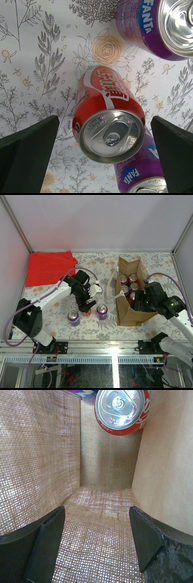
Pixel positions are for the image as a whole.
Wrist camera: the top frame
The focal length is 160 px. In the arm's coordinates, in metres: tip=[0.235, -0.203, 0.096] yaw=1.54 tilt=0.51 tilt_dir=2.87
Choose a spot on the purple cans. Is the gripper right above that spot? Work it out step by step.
Purple cans: pixel (139, 177)
Where the gripper would land: (104, 118)
Gap right in the image: about 0.034 m
Gap up in the image: about -0.060 m
Image right, in the arm's axes = (cos(yaw), sin(yaw)) = (cos(1.54), sin(1.54)) = (0.031, 1.000)
Image up, in the arm's axes = (-sin(yaw), cos(yaw)) = (-1.000, 0.031)
Move = gap right * image right + gap up * image up = 0.034 * (0.031, 1.000) + (-0.060) * (-1.000, 0.031) = (0.061, 0.032) m
Goal = tip + move = (0.235, -0.203) + (0.061, 0.032) = (0.296, -0.171) m
Length of the move = sqrt(0.061^2 + 0.032^2) = 0.069 m
Lined up (within 0.02 m)? 0.069 >= 0.02, so no
